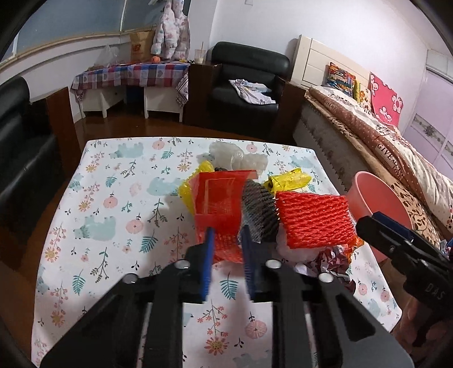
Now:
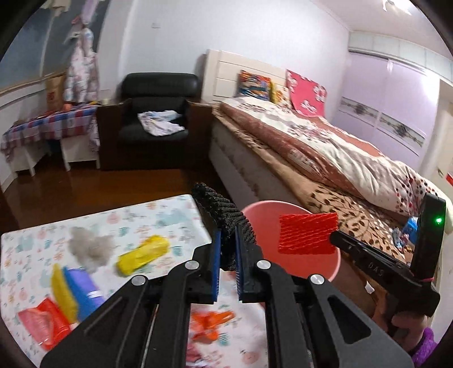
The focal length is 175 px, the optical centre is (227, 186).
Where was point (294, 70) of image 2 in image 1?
[377, 75]
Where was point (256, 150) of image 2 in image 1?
[348, 137]
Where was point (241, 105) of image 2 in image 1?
[331, 94]
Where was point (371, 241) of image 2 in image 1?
[427, 238]
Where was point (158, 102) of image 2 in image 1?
[248, 74]
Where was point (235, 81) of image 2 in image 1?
[324, 71]
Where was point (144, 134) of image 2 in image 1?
[237, 98]
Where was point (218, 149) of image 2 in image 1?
[306, 129]
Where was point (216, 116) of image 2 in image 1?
[308, 99]
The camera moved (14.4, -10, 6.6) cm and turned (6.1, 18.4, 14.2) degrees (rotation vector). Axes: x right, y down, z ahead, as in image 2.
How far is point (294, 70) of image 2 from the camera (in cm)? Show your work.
In image 1: (377, 75)
Lens distortion: too large to triangulate
Depth ≈ 181.4 cm
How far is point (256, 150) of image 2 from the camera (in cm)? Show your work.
In image 1: (348, 137)
Lens distortion: too large to triangulate
Depth ≈ 76.6 cm
